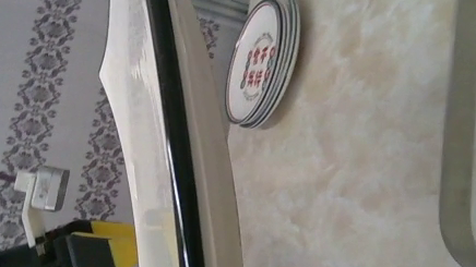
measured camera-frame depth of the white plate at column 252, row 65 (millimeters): 639
